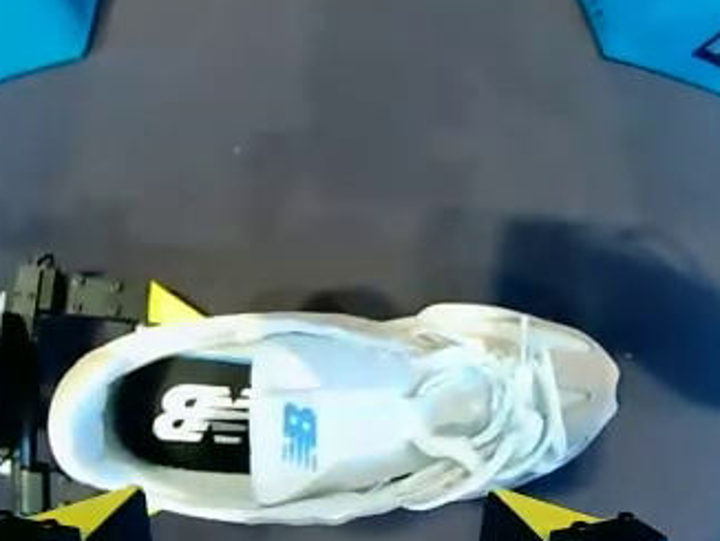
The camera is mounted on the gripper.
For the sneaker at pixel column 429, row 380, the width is 3.2 inches.
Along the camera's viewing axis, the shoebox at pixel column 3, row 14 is 7.7 inches out.
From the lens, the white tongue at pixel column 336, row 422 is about 6.7 inches away.
